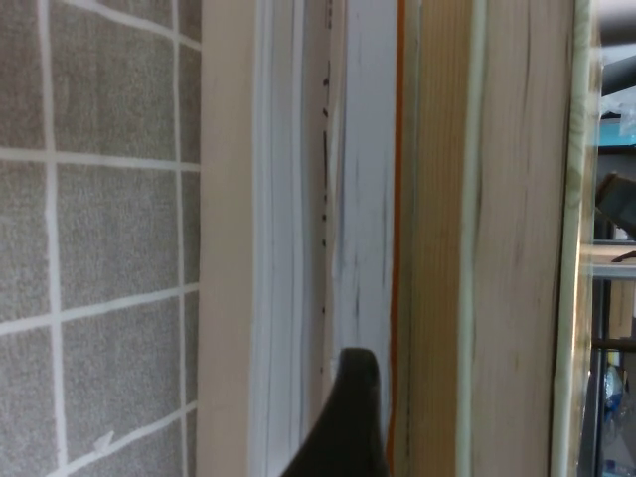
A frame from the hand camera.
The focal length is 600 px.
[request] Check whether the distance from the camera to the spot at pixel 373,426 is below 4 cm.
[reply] No.
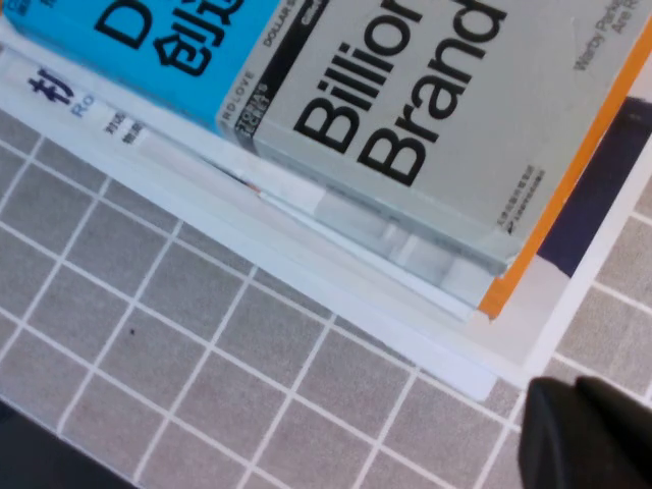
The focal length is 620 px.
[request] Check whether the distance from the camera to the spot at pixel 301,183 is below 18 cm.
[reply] No.
